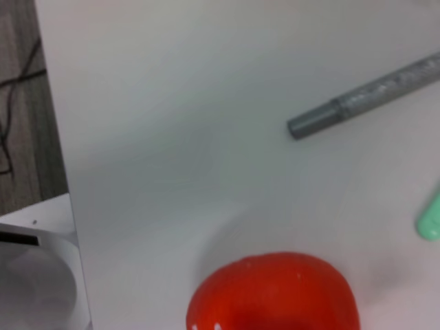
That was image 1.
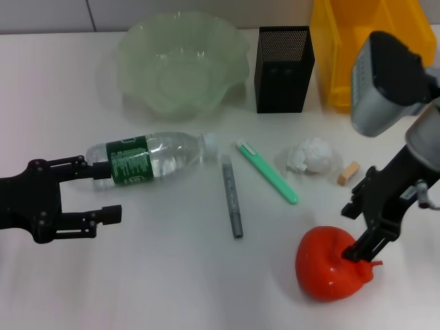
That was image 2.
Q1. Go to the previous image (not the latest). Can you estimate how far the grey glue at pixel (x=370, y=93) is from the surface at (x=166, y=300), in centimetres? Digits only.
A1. 17.6

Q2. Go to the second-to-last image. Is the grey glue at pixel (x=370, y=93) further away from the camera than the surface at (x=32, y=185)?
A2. no

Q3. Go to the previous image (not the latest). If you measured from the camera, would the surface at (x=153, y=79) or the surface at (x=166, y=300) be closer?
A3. surface at (x=166, y=300)

